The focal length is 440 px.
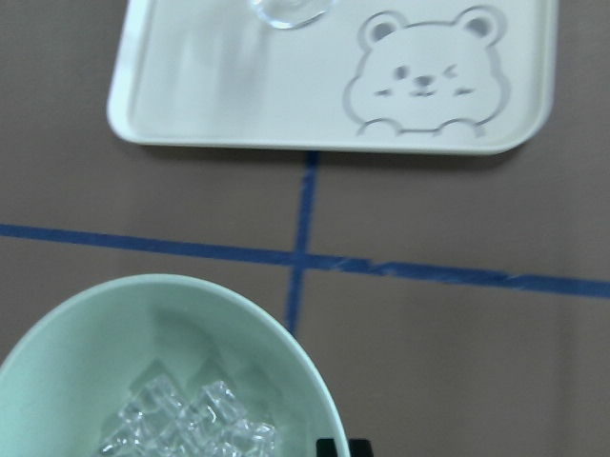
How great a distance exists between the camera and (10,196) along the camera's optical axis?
1.213ft

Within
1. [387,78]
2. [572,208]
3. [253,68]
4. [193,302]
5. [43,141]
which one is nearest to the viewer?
[193,302]

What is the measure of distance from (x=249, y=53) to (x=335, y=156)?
0.106 m

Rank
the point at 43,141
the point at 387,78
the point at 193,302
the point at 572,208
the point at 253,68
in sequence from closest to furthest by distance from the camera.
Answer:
the point at 193,302 → the point at 572,208 → the point at 387,78 → the point at 253,68 → the point at 43,141

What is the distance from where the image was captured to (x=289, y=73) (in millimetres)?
318

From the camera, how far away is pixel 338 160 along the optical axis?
302 mm

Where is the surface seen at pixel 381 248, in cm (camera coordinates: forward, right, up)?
(28.5, 4.9, -1.4)

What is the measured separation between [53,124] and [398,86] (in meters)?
0.284

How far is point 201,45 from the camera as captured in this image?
0.342 meters

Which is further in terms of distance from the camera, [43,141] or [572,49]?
[43,141]

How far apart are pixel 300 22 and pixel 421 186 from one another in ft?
0.496

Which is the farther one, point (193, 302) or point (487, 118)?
point (487, 118)

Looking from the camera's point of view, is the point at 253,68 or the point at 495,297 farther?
the point at 253,68

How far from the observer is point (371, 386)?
273 millimetres

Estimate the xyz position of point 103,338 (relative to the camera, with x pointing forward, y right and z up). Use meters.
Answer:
(0.183, -0.084, -0.046)

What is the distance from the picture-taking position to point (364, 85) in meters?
0.302

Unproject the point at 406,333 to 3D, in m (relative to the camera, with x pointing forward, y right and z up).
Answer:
(0.273, 0.062, -0.066)

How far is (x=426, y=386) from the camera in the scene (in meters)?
0.266

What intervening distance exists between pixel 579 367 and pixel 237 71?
0.295 meters

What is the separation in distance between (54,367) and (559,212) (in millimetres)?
275

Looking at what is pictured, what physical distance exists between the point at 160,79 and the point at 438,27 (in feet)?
0.687

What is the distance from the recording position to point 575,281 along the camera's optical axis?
25.4cm

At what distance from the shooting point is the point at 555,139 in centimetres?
26.9
